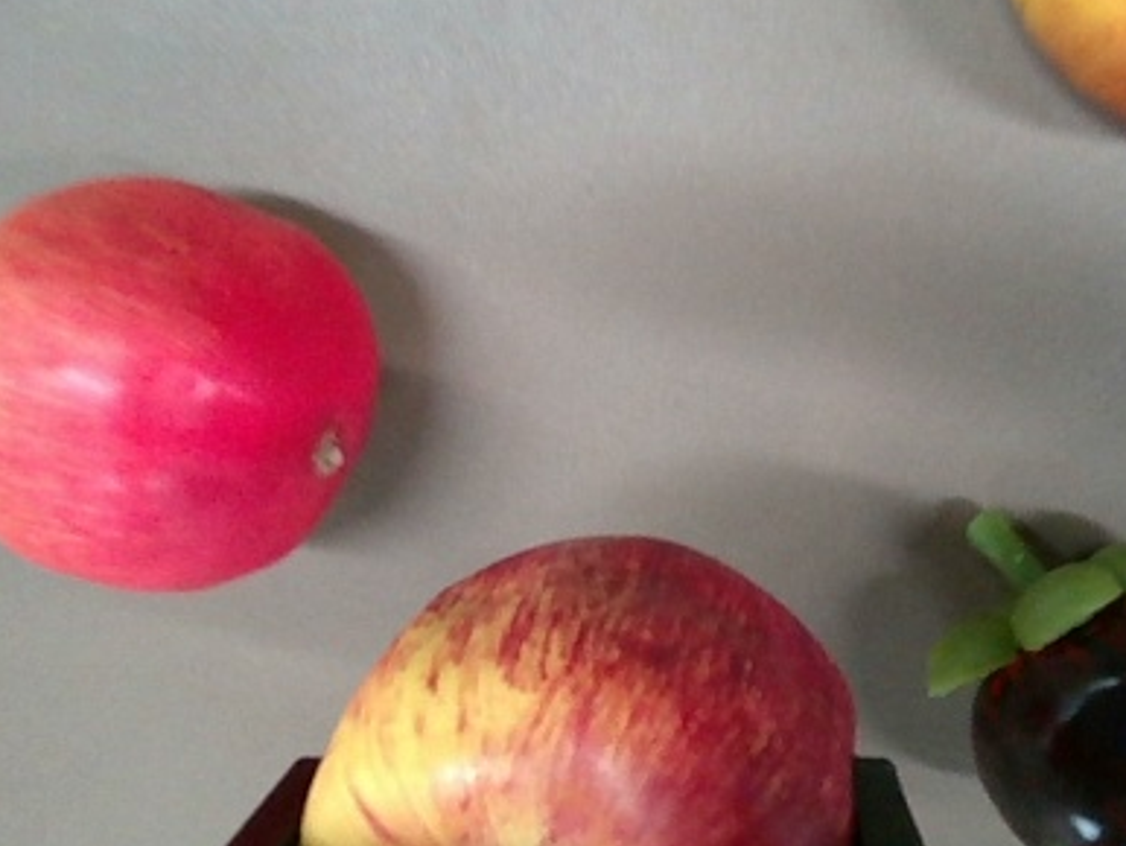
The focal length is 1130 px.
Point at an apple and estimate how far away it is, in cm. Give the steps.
Pixel: (576, 829)
Endpoints: (304, 821), (850, 821)
Span in the image = 850 − 304 = 546 px
Real span ≈ 6.1 cm
Depth = focal length × real span ÷ span in the image = 1130 × 6.1 ÷ 546 = 12.6 cm
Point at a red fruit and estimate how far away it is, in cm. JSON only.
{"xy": [141, 374], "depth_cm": 18.0}
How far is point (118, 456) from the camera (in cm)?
18.2
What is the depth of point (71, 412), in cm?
18.0
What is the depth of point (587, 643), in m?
0.124
